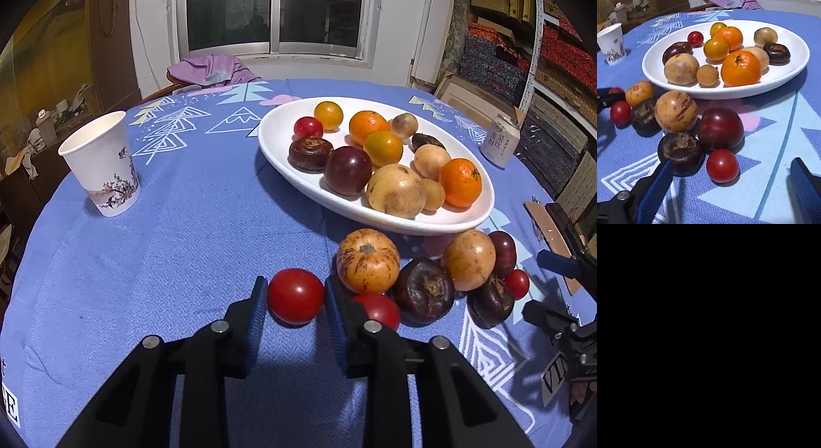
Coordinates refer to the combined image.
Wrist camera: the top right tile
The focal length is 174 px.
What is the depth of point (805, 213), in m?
0.112
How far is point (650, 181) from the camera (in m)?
0.080
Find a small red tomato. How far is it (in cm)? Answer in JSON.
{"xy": [722, 165], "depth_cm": 12.6}
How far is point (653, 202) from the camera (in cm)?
7.4
